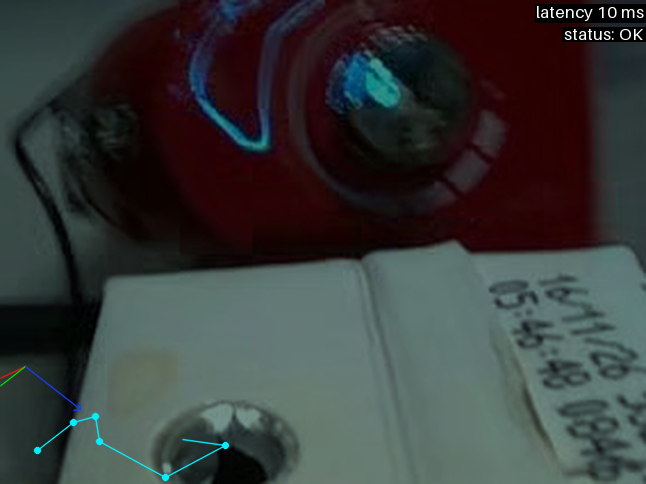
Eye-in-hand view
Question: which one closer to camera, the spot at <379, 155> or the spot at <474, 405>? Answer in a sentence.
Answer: The spot at <474, 405> is closer.

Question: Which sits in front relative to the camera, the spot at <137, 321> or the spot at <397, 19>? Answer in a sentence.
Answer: The spot at <137, 321> is the nearer one.

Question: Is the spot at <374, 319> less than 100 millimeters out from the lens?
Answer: yep

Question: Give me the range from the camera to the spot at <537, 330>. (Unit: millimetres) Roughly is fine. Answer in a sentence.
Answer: I'd estimate 79 millimeters.

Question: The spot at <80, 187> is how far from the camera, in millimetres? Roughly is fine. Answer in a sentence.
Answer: Its depth is about 355 millimeters.

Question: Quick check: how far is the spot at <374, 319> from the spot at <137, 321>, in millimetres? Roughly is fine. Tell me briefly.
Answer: About 21 millimeters, straight-line.

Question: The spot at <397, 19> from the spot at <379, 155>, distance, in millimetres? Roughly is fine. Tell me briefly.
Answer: 45 millimeters or so.

